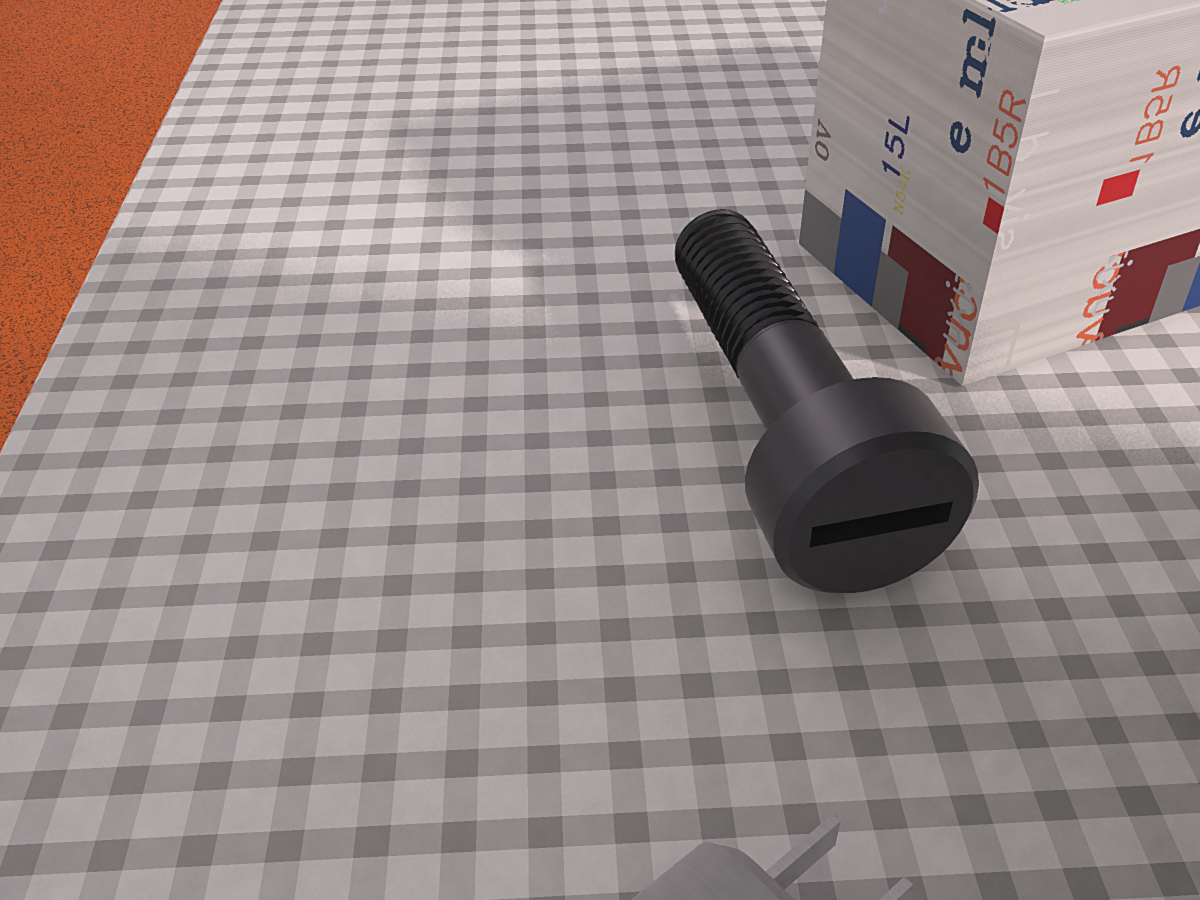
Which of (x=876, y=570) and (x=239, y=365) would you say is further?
(x=239, y=365)

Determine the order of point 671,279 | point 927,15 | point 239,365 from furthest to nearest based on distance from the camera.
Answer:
point 671,279
point 239,365
point 927,15

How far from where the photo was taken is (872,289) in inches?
11.35

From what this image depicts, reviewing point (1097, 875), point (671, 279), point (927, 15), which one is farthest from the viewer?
point (671, 279)

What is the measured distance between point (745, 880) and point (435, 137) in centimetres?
26.5

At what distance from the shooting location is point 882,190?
27.3cm

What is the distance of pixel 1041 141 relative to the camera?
0.23 meters

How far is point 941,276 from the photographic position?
0.26 metres

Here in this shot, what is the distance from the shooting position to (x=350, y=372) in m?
0.27

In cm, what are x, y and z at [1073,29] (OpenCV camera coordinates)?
(8.6, -7.6, 21.9)

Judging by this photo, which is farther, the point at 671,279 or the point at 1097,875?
the point at 671,279

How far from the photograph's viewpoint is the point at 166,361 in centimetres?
27.8

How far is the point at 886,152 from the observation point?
268mm

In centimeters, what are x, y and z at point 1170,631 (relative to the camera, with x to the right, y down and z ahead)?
(10.1, 3.2, 21.5)

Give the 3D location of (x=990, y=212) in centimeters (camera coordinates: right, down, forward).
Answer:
(7.8, -4.8, 24.2)

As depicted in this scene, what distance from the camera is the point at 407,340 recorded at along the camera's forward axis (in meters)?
0.28

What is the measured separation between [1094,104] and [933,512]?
0.09 metres

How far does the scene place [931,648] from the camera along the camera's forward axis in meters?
0.21

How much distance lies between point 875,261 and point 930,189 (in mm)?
29

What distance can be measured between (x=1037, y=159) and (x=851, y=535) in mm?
86

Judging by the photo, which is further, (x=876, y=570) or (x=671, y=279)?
(x=671, y=279)

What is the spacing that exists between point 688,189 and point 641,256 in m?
0.04

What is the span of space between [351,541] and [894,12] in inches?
6.12
